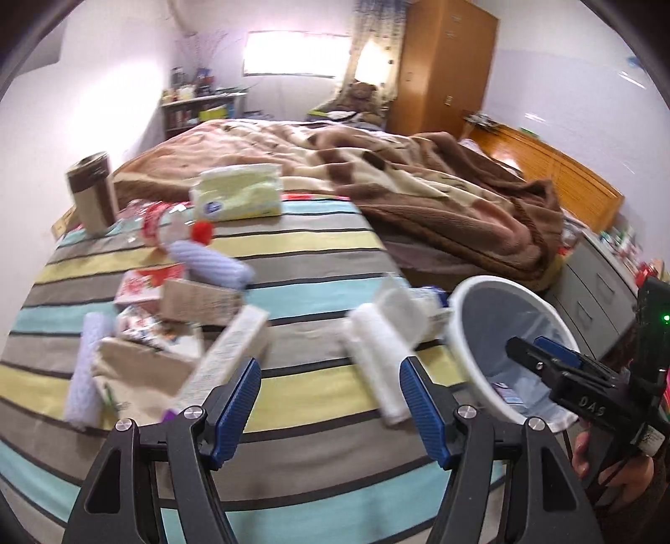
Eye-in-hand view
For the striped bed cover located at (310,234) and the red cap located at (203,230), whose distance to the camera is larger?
The striped bed cover.
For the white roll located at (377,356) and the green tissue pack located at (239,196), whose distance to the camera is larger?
The green tissue pack.
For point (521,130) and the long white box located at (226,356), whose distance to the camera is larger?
Point (521,130).
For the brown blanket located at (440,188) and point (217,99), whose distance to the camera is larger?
Point (217,99).
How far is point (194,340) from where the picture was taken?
16.8 centimetres.
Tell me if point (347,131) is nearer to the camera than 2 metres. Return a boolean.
True
